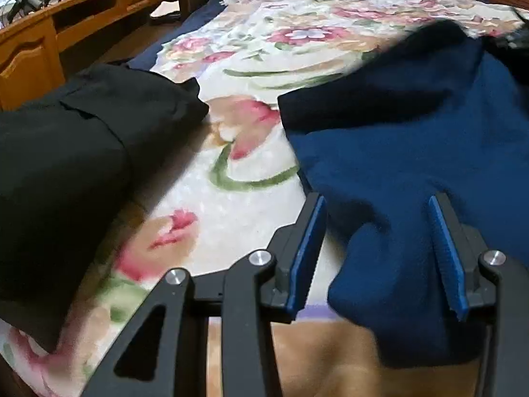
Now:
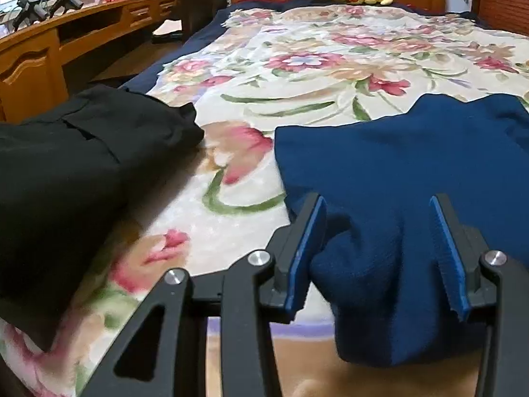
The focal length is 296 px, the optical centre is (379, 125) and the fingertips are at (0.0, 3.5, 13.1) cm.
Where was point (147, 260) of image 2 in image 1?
[154, 245]
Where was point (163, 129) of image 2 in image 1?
[167, 104]
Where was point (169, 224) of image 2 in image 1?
[175, 205]
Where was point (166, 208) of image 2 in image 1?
[172, 187]
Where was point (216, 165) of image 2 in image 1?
[222, 140]
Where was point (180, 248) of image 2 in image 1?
[188, 229]
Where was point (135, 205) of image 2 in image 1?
[140, 186]
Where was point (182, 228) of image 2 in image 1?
[190, 207]
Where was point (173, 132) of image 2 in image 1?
[178, 107]
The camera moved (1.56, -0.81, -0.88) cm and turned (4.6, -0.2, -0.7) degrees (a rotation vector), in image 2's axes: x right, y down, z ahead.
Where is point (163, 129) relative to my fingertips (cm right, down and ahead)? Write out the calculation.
Match in image 1: (167, 104)
Lens distortion: too large to triangulate
Depth by eye: about 25.1 cm
Right of the camera: about -22.9 cm
Down from the camera: about 0.4 cm
From the fingertips = (right, down, depth) - fingertips = (-22.9, 0.4, 25.1) - (0.0, 3.5, 13.1) = (-22.9, -3.1, 12.0) cm
Would closing now pinch that exact spot? no
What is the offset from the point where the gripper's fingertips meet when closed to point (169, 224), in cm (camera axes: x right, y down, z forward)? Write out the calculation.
Match in image 1: (175, 205)
Lens distortion: too large to triangulate
Depth by eye: about 21.0 cm
Right of the camera: about -19.5 cm
Down from the camera: about 9.2 cm
From the fingertips = (right, down, depth) - fingertips = (-19.5, 9.2, 21.0) - (0.0, 3.5, 13.1) = (-19.5, 5.7, 7.9) cm
Would closing now pinch that exact spot? no
